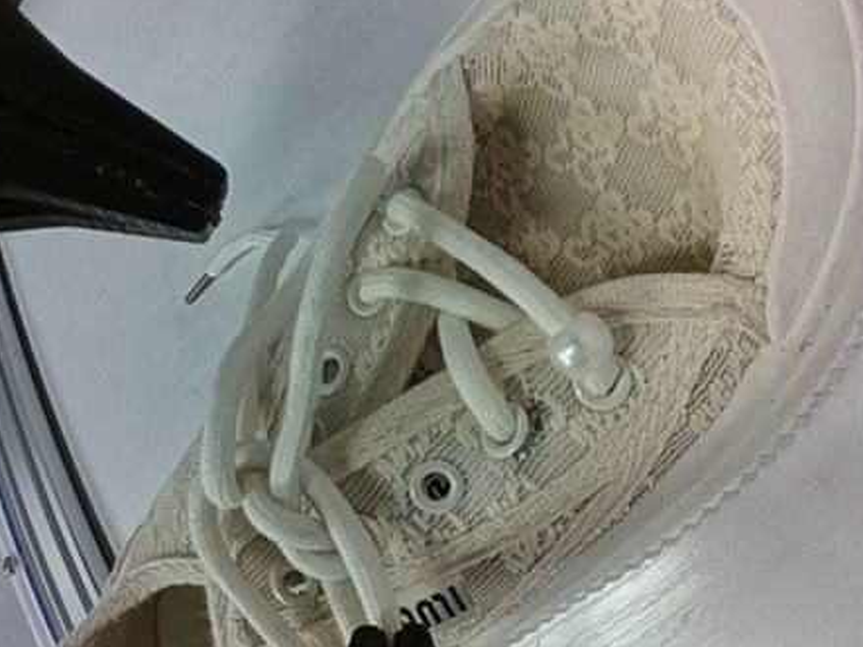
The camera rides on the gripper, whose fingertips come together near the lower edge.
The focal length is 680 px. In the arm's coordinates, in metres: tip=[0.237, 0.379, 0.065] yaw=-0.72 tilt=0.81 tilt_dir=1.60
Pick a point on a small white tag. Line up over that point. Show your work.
Small white tag: pixel (441, 604)
Spot straight below the gripper: (455, 618)
Error right in the image ≈ -0.001 m
Error up in the image ≈ 0.003 m
Image right, in the arm's axes = (cos(yaw), sin(yaw)) = (cos(-0.72), sin(-0.72)) = (0.752, -0.659)
Image up, in the arm's axes = (-sin(yaw), cos(yaw)) = (0.659, 0.752)
Move = error right × image right + error up × image up = -0.001 × (0.752, -0.659) + 0.003 × (0.659, 0.752) = (0.001, 0.003) m
Target = tip + move = (0.237, 0.379) + (0.001, 0.003) = (0.238, 0.382) m
Length of the move = √(0.001² + 0.003²) = 0.003 m
Already lined up (within 0.02 m)? 0.003 < 0.02, so yes
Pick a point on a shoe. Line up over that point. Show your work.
Shoe: pixel (594, 325)
Spot straight below the gripper: (455, 618)
Error right in the image ≈ 0.024 m
Error up in the image ≈ 0.048 m
Image right, in the arm's axes = (cos(yaw), sin(yaw)) = (cos(-0.72), sin(-0.72)) = (0.752, -0.659)
Image up, in the arm's axes = (-sin(yaw), cos(yaw)) = (0.659, 0.752)
Move = error right × image right + error up × image up = 0.024 × (0.752, -0.659) + 0.048 × (0.659, 0.752) = (0.050, 0.020) m
Target = tip + move = (0.237, 0.379) + (0.050, 0.020) = (0.287, 0.399) m
Length of the move = √(0.050² + 0.020²) = 0.054 m
Already lined up (within 0.02 m)? 0.054 ≥ 0.02, so no
